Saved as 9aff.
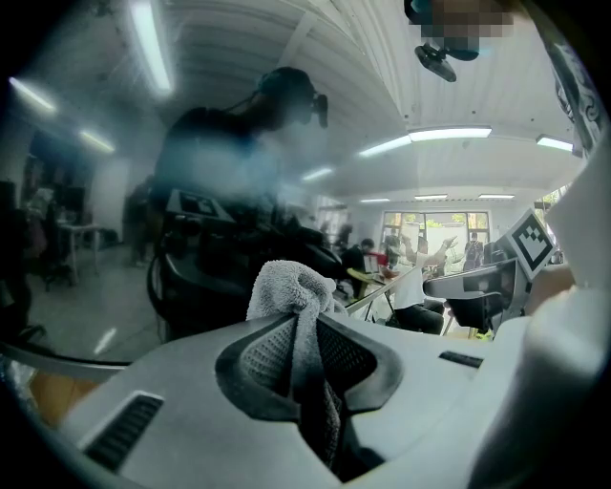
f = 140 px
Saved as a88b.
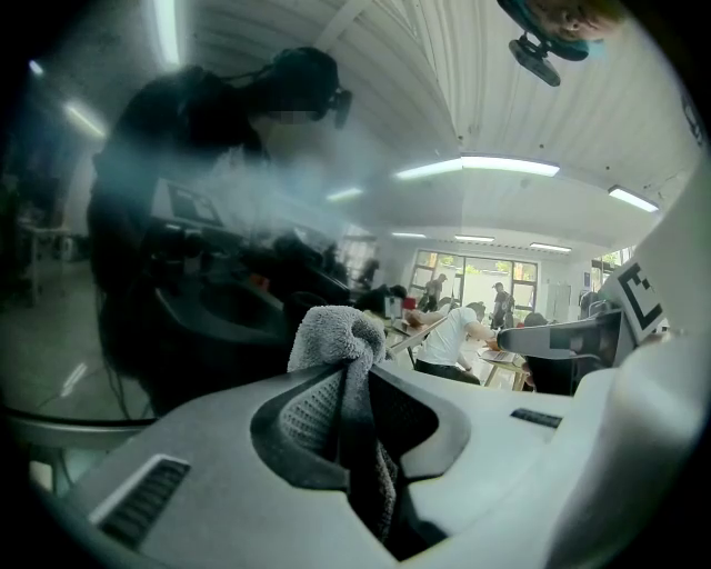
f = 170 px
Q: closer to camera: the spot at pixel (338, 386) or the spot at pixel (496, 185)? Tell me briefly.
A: The spot at pixel (338, 386), I think.
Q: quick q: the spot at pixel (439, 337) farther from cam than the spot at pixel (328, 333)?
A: yep
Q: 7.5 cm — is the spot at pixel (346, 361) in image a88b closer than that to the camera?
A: nope
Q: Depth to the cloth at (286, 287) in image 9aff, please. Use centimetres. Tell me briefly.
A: About 10.1 cm from the camera.
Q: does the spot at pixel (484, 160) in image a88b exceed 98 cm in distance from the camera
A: yep
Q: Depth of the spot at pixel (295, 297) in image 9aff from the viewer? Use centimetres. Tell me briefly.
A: About 10.0 cm.
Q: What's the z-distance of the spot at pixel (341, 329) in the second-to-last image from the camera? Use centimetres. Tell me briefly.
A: 8.0 cm or so.
